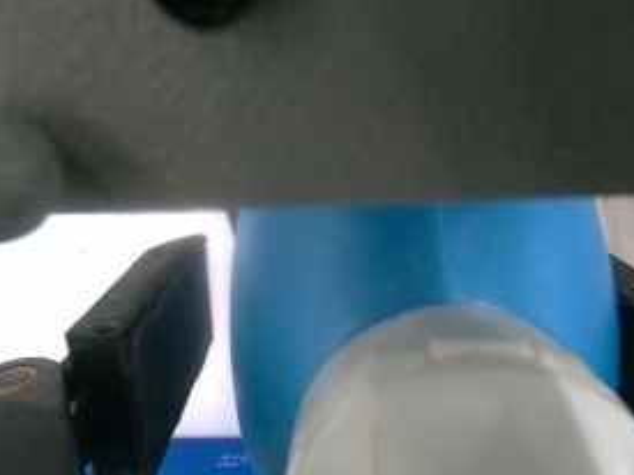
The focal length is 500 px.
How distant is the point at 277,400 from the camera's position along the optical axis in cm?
7.4

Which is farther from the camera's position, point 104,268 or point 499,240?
point 104,268

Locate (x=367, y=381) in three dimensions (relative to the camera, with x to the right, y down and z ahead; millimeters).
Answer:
(6, 17, 58)

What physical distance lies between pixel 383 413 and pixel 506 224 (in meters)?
0.032

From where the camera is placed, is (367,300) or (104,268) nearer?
(367,300)

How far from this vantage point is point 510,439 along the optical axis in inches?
2.00

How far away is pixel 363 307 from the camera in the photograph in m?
0.068

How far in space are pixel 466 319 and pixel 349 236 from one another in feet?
0.062

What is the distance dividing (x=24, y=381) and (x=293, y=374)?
37 millimetres

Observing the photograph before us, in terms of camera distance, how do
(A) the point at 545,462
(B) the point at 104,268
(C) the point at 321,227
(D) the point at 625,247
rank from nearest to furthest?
(A) the point at 545,462
(C) the point at 321,227
(B) the point at 104,268
(D) the point at 625,247

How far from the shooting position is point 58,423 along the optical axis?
59 millimetres

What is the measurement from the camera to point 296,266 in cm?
7.2

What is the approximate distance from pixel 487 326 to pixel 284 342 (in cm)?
2.8

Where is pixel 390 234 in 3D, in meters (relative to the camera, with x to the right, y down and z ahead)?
(0.010, 0.000, 0.068)

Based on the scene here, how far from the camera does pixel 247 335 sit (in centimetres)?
7.6

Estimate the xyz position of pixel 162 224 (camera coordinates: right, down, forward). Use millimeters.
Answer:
(-109, -9, 357)

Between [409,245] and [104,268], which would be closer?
[409,245]

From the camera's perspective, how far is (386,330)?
6.5 cm

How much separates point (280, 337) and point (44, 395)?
0.031 m

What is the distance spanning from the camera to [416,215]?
0.067m

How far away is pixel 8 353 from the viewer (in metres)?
0.370

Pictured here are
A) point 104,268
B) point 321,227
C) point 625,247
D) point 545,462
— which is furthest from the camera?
point 625,247

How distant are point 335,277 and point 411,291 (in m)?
0.011
